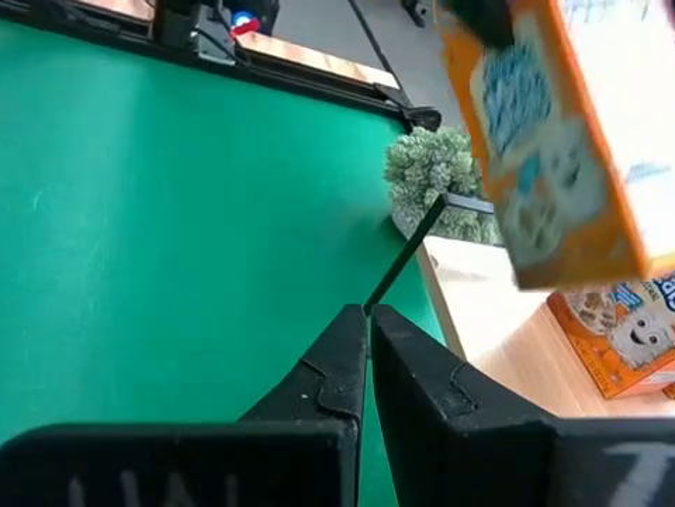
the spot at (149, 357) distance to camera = 33.2 centimetres
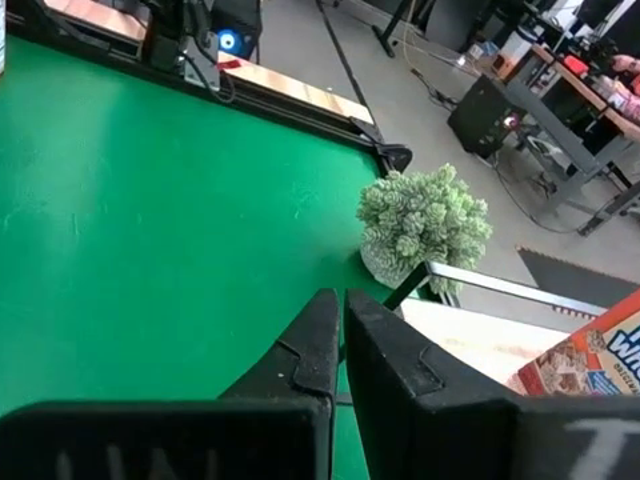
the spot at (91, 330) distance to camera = 32.6 centimetres
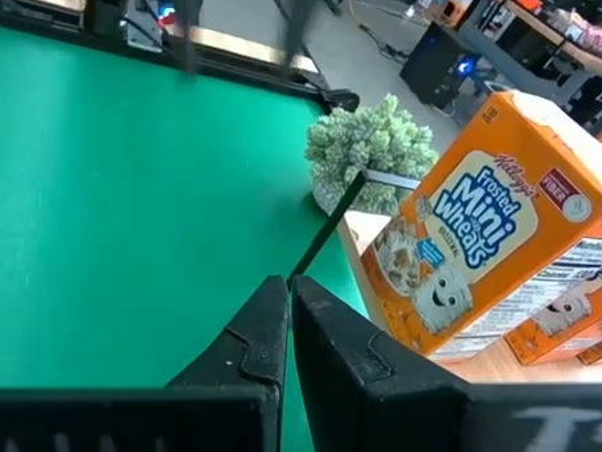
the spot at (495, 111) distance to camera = 20.7 centimetres
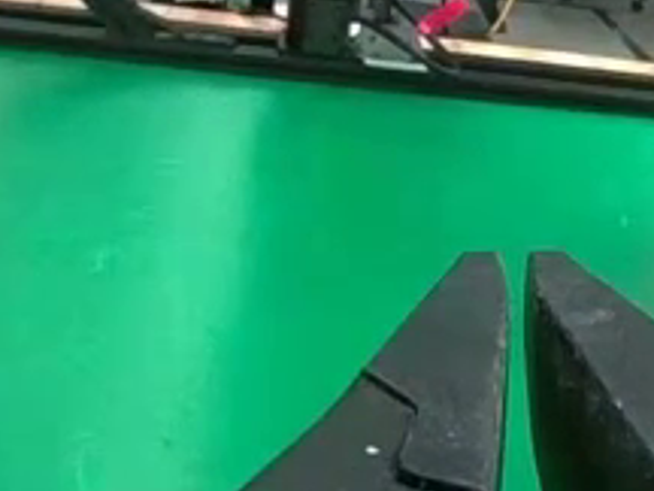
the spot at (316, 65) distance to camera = 88.2 centimetres
